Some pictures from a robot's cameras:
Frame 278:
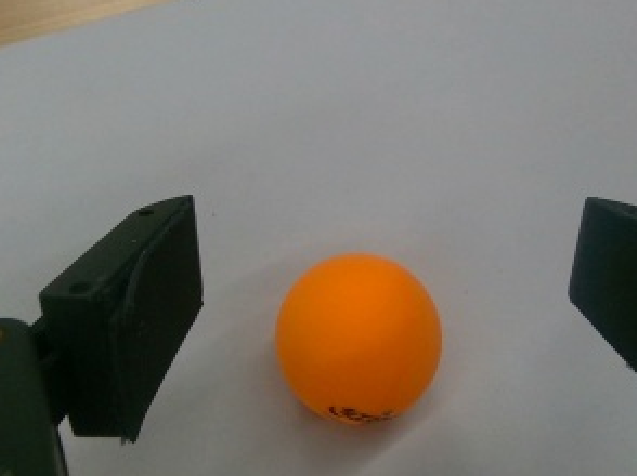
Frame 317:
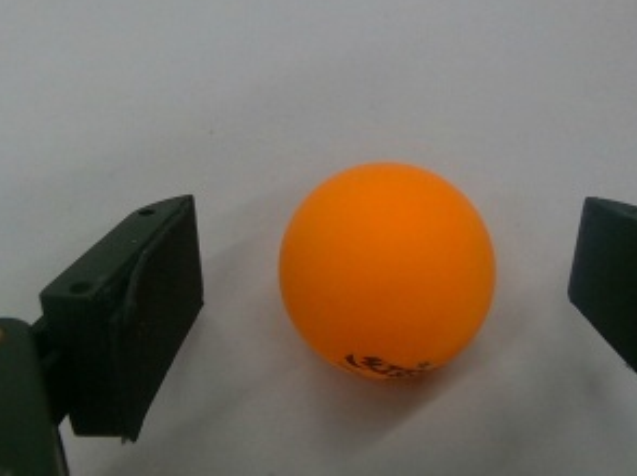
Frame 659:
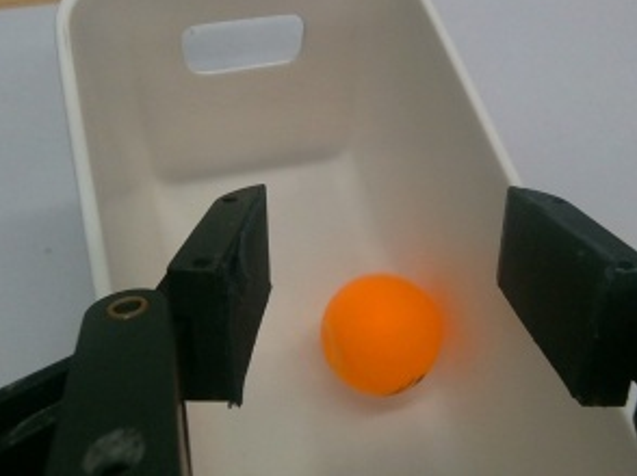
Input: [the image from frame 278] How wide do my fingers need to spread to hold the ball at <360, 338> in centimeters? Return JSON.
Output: {"answer_cm": 3.8}
